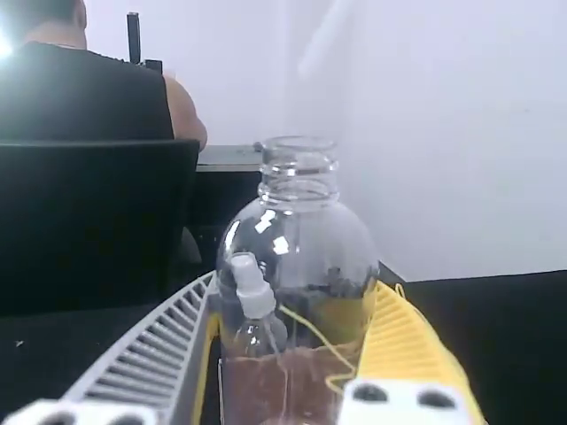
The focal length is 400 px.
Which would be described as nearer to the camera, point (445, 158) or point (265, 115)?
point (445, 158)

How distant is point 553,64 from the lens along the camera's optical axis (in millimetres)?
779

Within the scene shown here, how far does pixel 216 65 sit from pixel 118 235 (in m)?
1.52

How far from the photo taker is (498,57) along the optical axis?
0.90m

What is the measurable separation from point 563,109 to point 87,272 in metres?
0.90

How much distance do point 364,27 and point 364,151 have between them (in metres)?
0.44

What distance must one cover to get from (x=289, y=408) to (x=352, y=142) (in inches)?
60.67

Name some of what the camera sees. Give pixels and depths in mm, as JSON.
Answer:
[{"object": "bottle", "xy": [296, 239], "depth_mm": 102}]

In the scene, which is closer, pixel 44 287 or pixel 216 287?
pixel 216 287

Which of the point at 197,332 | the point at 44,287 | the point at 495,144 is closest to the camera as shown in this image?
the point at 197,332

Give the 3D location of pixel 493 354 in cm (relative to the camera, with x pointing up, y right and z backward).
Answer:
(-14.8, 22.1, -40.5)

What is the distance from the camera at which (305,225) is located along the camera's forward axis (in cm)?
10.2

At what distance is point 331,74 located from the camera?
1700 mm

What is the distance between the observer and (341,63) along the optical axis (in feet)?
5.32

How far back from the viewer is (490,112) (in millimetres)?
927

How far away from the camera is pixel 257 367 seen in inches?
4.29

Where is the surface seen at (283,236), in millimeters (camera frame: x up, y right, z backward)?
(-8, 3, -103)

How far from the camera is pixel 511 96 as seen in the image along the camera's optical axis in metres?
0.87
